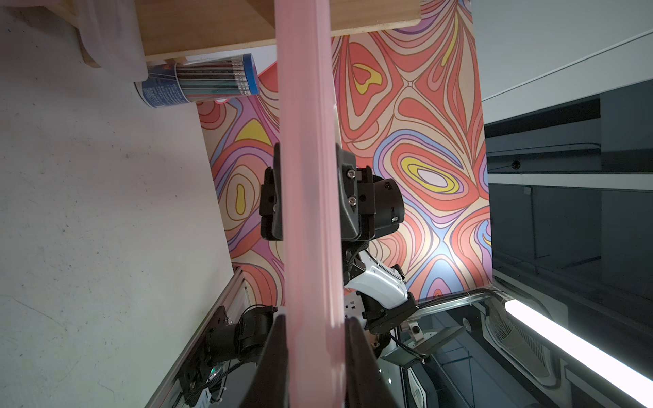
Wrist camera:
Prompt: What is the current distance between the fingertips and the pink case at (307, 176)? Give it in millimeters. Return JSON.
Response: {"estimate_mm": 63}

